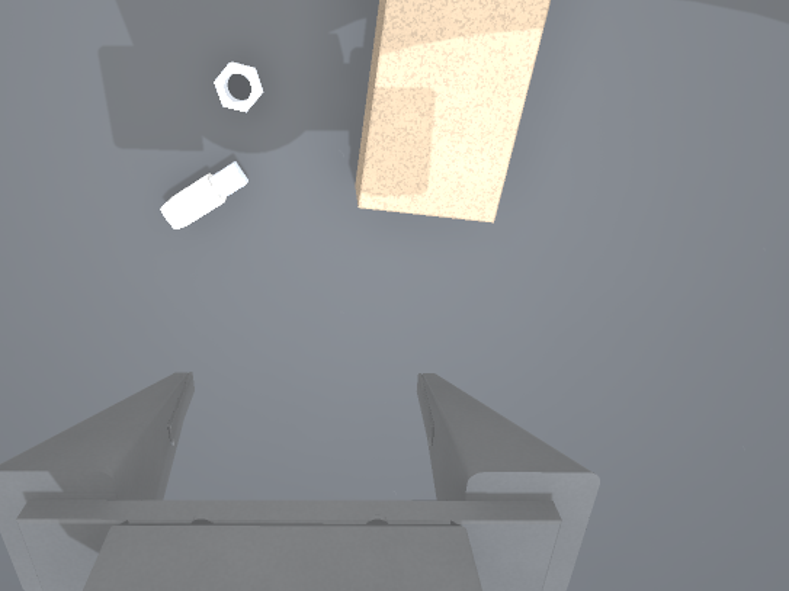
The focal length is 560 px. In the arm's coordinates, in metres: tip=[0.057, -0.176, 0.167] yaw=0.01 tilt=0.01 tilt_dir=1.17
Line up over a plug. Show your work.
Plug: pixel (204, 196)
Where the gripper would land: (316, 226)
Error right in the image ≈ -0.057 m
Error up in the image ≈ 0.021 m
Image right, in the arm's axes = (cos(yaw), sin(yaw)) = (cos(0.01), sin(0.01)) = (1.000, 0.010)
Image up, in the arm's axes = (-sin(yaw), cos(yaw)) = (-0.010, 1.000)
Move = error right × image right + error up × image up = -0.057 × (1.000, 0.010) + 0.021 × (-0.010, 1.000) = (-0.057, 0.020) m
Goal = tip + move = (0.057, -0.176) + (-0.057, 0.020) = (0.000, -0.156) m
Distance to move = √((-0.057)² + 0.020²) = 0.060 m
Lined up to begin with (within 0.02 m)? 0.060 ≥ 0.02, so no
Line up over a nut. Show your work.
Nut: pixel (227, 96)
Where the gripper would land: (316, 226)
Error right in the image ≈ -0.041 m
Error up in the image ≈ 0.067 m
Image right, in the arm's axes = (cos(yaw), sin(yaw)) = (cos(0.01), sin(0.01)) = (1.000, 0.010)
Image up, in the arm's axes = (-sin(yaw), cos(yaw)) = (-0.010, 1.000)
Move = error right × image right + error up × image up = -0.041 × (1.000, 0.010) + 0.067 × (-0.010, 1.000) = (-0.042, 0.067) m
Goal = tip + move = (0.057, -0.176) + (-0.042, 0.067) = (0.015, -0.109) m
Distance to move = √((-0.042)² + 0.067²) = 0.079 m
Lined up to begin with (within 0.02 m)? 0.079 ≥ 0.02, so no
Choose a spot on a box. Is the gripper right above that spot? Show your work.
Box: pixel (448, 89)
Where the gripper would land: (316, 226)
Error right in the image ≈ 0.056 m
Error up in the image ≈ 0.073 m
Image right, in the arm's axes = (cos(yaw), sin(yaw)) = (cos(0.01), sin(0.01)) = (1.000, 0.010)
Image up, in the arm's axes = (-sin(yaw), cos(yaw)) = (-0.010, 1.000)
Move = error right × image right + error up × image up = 0.056 × (1.000, 0.010) + 0.073 × (-0.010, 1.000) = (0.055, 0.074) m
Goal = tip + move = (0.057, -0.176) + (0.055, 0.074) = (0.112, -0.102) m
Distance to move = √(0.055² + 0.074²) = 0.092 m
Lined up (within 0.02 m)? 0.092 ≥ 0.02, so no
